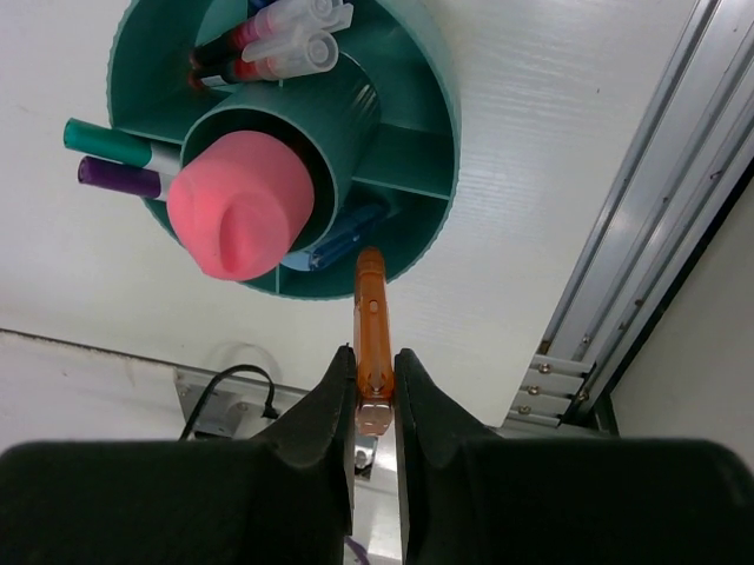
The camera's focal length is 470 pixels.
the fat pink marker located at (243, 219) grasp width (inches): 2
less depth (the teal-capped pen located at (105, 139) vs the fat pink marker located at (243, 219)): fat pink marker
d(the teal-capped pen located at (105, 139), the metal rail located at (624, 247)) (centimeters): 31
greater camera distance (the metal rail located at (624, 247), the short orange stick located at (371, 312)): metal rail
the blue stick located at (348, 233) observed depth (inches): 9
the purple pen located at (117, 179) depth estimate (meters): 0.20
